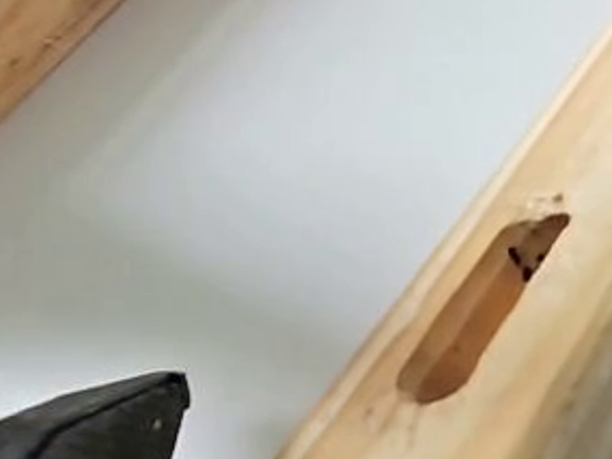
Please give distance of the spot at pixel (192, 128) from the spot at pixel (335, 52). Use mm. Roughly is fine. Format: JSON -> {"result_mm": 36}
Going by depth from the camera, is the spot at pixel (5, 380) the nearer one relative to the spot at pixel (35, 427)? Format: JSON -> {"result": false}
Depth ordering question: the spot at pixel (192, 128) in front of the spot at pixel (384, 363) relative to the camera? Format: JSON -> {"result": false}
